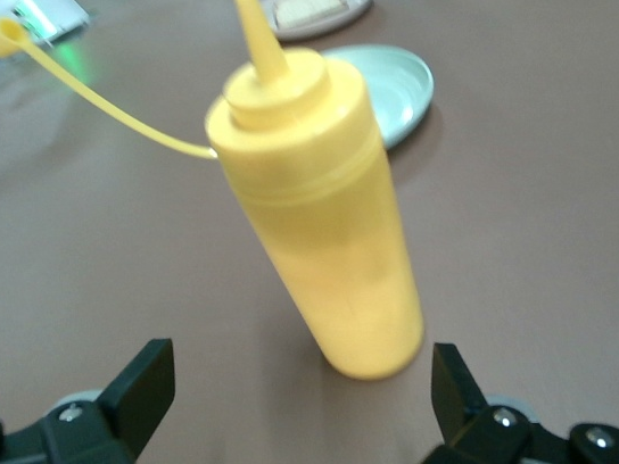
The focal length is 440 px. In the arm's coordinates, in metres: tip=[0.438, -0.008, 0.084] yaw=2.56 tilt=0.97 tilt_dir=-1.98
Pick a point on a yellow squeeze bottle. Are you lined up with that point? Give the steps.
Yellow squeeze bottle: at (291, 125)
Where the gripper would land, going straight down: (361, 439)
Offset right in the image ≈ 0.016 m (measured parallel to the ground, though from here the point appears left of the landing spot)
Offset up in the image ≈ 0.039 m
Image right, in the arm's axes = (cos(yaw), sin(yaw)) = (cos(2.56), sin(2.56)) = (-0.836, 0.549)
Image up, in the arm's axes = (-sin(yaw), cos(yaw)) = (-0.549, -0.836)
Move = offset right · image right + offset up · image up = 0.016 · (-0.836, 0.549) + 0.039 · (-0.549, -0.836) = (-0.035, -0.024) m
Target = tip + move = (0.438, -0.008) + (-0.035, -0.024) = (0.403, -0.032) m
Length of the move = √((-0.035)² + (-0.024)²) = 0.042 m
Lined up (within 0.02 m)? 0.042 ≥ 0.02, so no
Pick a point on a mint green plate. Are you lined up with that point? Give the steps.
Mint green plate: at (399, 82)
Where the gripper would land, going straight down: (361, 439)
Offset right in the image ≈ 0.062 m
Offset up in the image ≈ 0.328 m
Image right, in the arm's axes = (cos(yaw), sin(yaw)) = (cos(2.56), sin(2.56)) = (-0.836, 0.549)
Image up, in the arm's axes = (-sin(yaw), cos(yaw)) = (-0.549, -0.836)
Move = offset right · image right + offset up · image up = 0.062 · (-0.836, 0.549) + 0.328 · (-0.549, -0.836) = (-0.232, -0.240) m
Target = tip + move = (0.438, -0.008) + (-0.232, -0.240) = (0.206, -0.248) m
Length of the move = √((-0.232)² + (-0.240)²) = 0.334 m
Lined up (within 0.02 m)? 0.334 ≥ 0.02, so no
